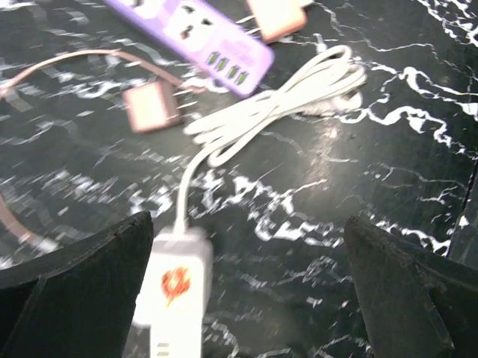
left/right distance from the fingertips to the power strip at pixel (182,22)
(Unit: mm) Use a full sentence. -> To line the gripper up with the power strip at pixel (182,22), it needs to move 60 millimeters to the left.
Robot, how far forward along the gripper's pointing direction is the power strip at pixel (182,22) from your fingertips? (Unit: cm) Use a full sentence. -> In the gripper's forward direction, the gap from the tips to the power strip at pixel (182,22) measures 21.2 centimeters.
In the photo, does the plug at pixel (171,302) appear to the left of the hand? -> Yes
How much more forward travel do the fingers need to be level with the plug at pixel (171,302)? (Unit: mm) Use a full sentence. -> The remaining forward travel before the fingers are even with the plug at pixel (171,302) is 6 millimeters.
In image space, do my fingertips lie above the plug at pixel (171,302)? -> Yes.
